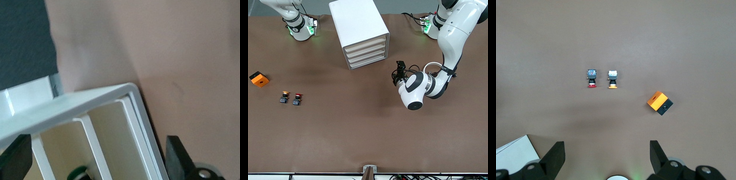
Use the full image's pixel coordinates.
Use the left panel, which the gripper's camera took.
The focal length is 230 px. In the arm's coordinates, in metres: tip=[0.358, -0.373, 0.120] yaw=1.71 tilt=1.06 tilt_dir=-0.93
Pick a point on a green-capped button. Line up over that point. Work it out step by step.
Green-capped button: at (75, 174)
Going straight down, the gripper lands at: (211, 88)
Error right in the picture ≈ -0.139 m
Error up in the picture ≈ -0.224 m
Picture right, in the arm's axes = (cos(yaw), sin(yaw)) = (cos(1.71), sin(1.71)) = (-0.139, 0.990)
Picture up, in the arm's axes = (-sin(yaw), cos(yaw)) = (-0.990, -0.139)
Move = error right × picture right + error up × picture up = -0.139 × (-0.139, 0.990) + (-0.224) × (-0.990, -0.139) = (0.241, -0.106) m
Goal = tip + move = (0.358, -0.373) + (0.241, -0.106) = (0.599, -0.479) m
Length of the move = √(0.241² + (-0.106)²) = 0.263 m
Lined up before moving (within 0.02 m)? 0.263 ≥ 0.02, so no
